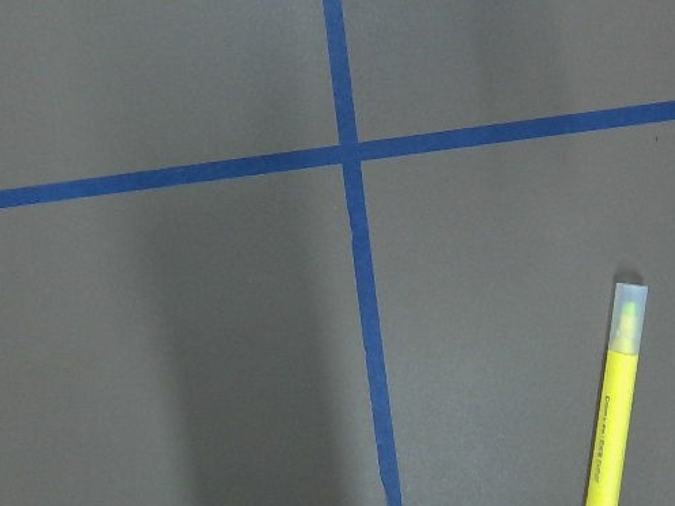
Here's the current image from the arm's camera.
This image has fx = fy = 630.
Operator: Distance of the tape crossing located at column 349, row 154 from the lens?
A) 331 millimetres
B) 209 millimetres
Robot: A)
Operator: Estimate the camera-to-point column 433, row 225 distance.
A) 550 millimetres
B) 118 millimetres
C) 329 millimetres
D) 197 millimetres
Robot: C)
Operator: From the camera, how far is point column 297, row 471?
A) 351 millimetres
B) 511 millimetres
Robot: A)
